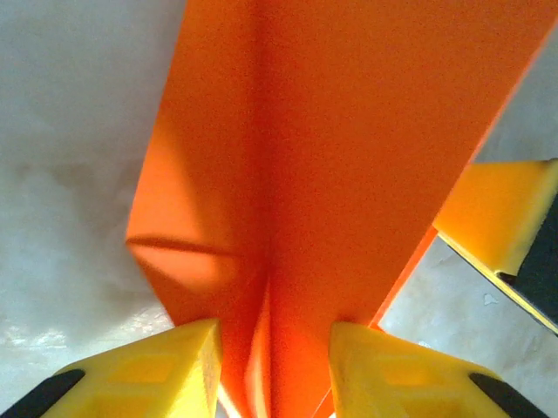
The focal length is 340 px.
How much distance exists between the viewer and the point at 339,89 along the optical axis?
0.086 m

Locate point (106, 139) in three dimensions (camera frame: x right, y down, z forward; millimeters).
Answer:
(-44, -19, 90)

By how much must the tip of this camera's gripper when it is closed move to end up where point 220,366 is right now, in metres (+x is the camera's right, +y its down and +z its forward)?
(-0.015, 0.007, -0.002)

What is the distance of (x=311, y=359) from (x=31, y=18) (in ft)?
0.374

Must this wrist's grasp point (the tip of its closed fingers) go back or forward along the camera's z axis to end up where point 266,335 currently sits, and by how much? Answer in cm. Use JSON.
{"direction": "forward", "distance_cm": 2.0}

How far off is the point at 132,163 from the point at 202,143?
20 mm

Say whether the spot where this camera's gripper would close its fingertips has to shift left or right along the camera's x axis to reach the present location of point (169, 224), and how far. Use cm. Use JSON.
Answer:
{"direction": "left", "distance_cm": 3.0}

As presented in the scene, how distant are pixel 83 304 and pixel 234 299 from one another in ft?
0.140

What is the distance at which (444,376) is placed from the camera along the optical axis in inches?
2.47

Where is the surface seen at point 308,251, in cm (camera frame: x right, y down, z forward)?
(1.0, 1.1, 9.9)

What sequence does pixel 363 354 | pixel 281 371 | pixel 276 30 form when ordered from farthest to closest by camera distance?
pixel 281 371, pixel 276 30, pixel 363 354

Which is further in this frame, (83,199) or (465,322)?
(465,322)

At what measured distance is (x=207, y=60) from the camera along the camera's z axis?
93 mm

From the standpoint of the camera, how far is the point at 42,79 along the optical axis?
81 millimetres

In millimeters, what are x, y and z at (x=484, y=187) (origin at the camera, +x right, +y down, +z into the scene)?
(61, -7, 98)

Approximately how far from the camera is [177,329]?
0.270 ft

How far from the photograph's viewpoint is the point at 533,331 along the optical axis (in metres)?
0.224

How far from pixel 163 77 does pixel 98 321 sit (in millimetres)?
72

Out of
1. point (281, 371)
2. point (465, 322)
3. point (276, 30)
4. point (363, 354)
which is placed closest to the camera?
point (363, 354)

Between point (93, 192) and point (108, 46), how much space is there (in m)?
0.038

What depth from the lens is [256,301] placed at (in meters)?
0.110

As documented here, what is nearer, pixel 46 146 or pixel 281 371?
pixel 46 146

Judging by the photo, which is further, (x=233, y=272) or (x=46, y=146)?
(x=233, y=272)

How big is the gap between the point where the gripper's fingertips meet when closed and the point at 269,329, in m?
0.021

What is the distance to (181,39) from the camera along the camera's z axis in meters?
0.090

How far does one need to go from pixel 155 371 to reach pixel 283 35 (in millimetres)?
88

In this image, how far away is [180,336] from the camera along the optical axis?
0.079 m
